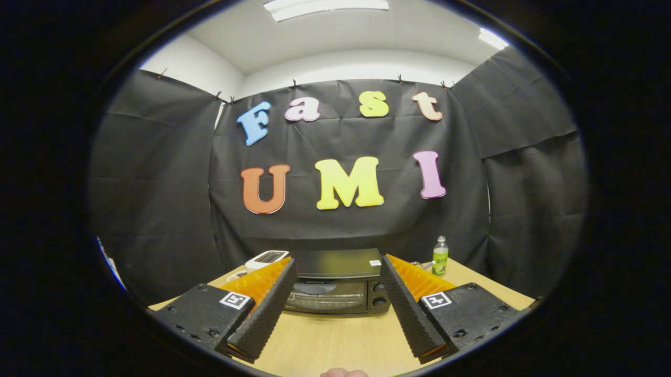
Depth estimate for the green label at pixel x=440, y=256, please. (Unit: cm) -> 50.5 centimetres from the camera.
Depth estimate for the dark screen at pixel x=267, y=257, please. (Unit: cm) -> 57.6 centimetres from the camera.
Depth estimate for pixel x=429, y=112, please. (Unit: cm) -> 94.6 centimetres from the camera.
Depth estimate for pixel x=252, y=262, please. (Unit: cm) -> 51.9 centimetres from the camera.
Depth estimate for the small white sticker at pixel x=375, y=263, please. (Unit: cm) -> 43.5 centimetres from the camera.
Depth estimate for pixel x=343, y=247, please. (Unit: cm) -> 80.3 centimetres from the camera.
